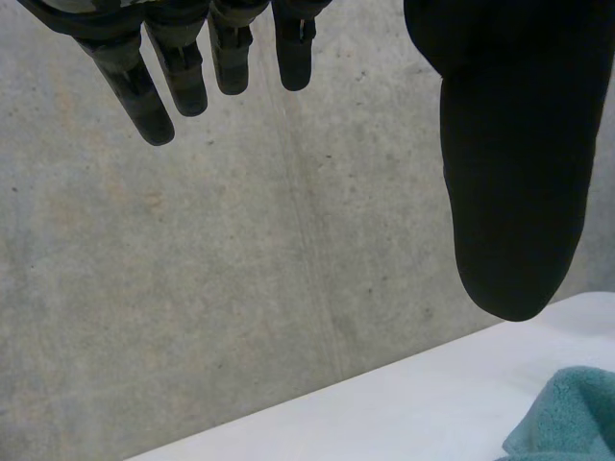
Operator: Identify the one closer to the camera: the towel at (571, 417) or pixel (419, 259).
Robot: towel at (571, 417)
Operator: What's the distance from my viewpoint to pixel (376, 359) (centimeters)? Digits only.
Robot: 74.5
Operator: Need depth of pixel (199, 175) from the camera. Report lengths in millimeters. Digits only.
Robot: 657
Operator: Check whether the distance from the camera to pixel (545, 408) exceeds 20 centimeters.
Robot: yes
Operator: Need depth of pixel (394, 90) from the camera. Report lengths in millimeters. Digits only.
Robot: 758
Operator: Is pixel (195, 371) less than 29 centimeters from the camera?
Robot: no
